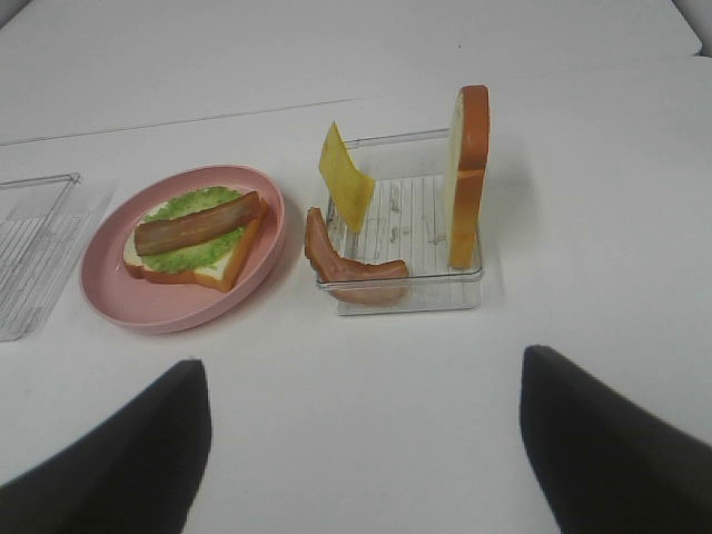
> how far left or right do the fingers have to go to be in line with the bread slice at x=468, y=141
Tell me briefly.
88 millimetres to the right or so.
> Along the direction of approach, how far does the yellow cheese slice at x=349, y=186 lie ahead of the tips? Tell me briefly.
It's 429 millimetres.
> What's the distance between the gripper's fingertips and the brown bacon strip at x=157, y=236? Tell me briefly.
Estimated at 448 millimetres.
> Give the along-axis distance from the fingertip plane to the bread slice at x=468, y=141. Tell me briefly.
The bread slice at x=468, y=141 is 299 millimetres ahead.
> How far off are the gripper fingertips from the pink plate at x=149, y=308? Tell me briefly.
About 430 millimetres straight-line.
